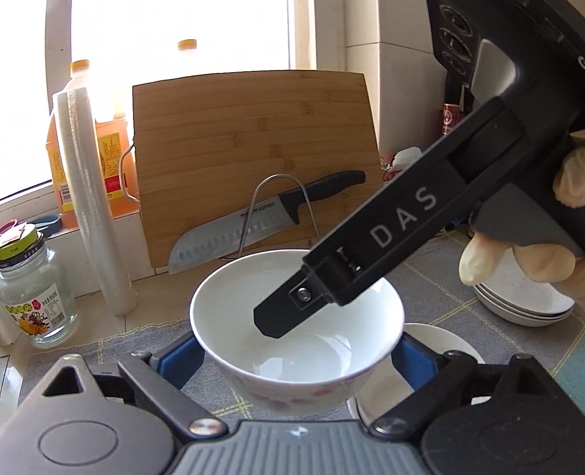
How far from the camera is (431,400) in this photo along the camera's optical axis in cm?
6.5

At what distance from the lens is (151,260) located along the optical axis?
375 mm

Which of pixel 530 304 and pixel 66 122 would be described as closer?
pixel 66 122

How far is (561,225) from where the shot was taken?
9.1 centimetres

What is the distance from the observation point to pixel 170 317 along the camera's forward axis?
37.3cm

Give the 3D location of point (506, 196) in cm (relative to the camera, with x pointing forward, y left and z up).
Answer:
(9.6, -7.9, 1.7)

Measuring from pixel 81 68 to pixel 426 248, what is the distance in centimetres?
61.9

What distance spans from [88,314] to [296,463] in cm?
44.6

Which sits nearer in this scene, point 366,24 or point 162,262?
point 162,262

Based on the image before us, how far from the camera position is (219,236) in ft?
1.296

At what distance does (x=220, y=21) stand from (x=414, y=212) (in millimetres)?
628

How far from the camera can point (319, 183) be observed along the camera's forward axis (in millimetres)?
418

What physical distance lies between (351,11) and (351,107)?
0.881 ft

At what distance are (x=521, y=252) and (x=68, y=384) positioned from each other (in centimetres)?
17.8

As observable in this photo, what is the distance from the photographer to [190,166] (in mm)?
385

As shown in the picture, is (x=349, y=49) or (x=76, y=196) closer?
(x=76, y=196)

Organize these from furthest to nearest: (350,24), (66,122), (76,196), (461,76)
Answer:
(350,24), (76,196), (66,122), (461,76)

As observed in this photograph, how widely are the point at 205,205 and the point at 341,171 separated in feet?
0.627

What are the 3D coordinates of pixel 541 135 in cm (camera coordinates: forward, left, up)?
(7.3, -7.8, 3.4)

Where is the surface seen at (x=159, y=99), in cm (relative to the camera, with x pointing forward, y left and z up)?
(36.5, 17.7, 18.6)

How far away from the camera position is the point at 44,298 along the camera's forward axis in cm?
29.4

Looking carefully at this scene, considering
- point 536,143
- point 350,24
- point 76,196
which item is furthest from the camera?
point 350,24

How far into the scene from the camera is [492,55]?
0.084 meters
